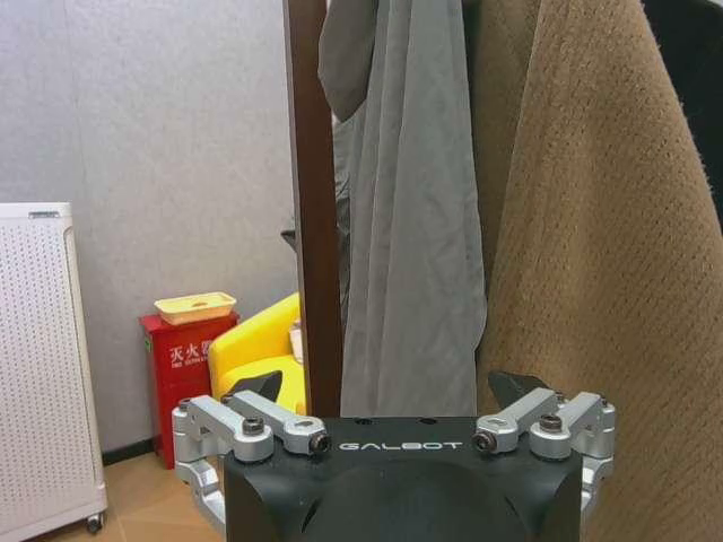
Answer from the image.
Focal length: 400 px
Q1. Depth reading at the red box at <181, 367> (feet)?
A1. 4.0

Q2. Please tell me the depth of the yellow seat at <262, 350> as seen from the camera. Give it in feet.
A2. 4.3

Q3. I'd like to know which is nearer the camera: the spot at pixel <44, 191> or the spot at pixel <281, 154>.
A3. spot at pixel <44, 191>

